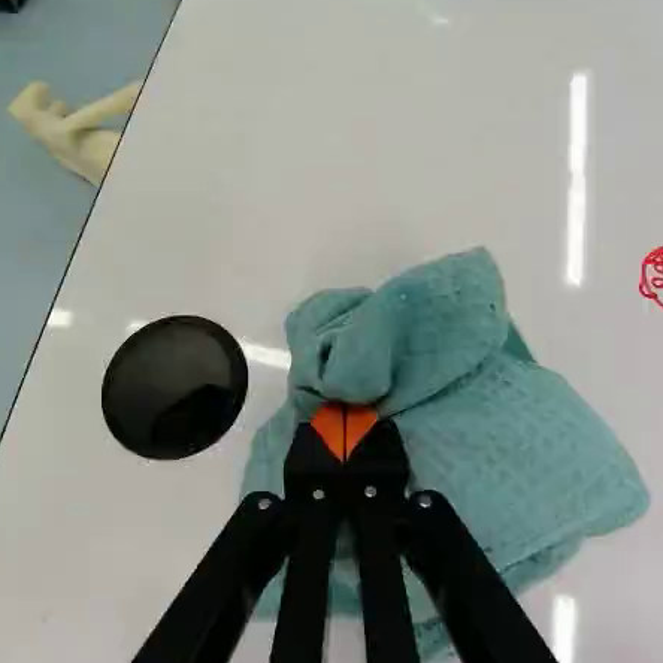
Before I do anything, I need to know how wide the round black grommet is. 3.5 in.
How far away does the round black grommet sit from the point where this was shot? 8.6 in.
